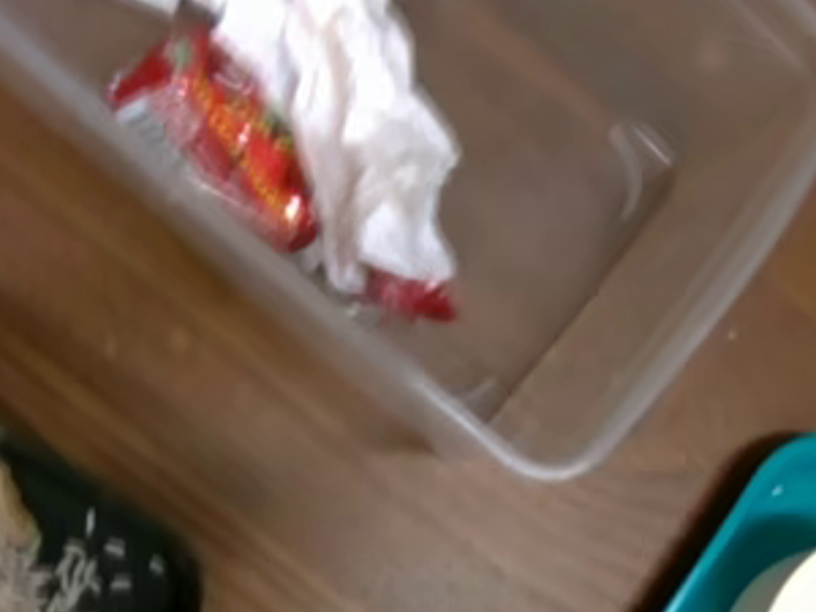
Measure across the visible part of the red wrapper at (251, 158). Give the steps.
Actual span ≈ 7.2 cm
Endpoints: (145, 59), (316, 219)
Apparent span = √((316 - 145)² + (219 - 59)²) = 234 px
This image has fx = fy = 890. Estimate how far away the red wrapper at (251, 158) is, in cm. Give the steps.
Distance from the camera = focal length · actual span / apparent span = 890 · 7.2 / 234 = 27.4 cm
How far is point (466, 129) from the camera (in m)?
0.347
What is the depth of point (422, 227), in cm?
28.3
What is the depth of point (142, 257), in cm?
30.1
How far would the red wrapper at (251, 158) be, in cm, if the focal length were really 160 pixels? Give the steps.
Distance from the camera = focal length · actual span / apparent span = 160 · 7.2 / 234 = 4.9 cm
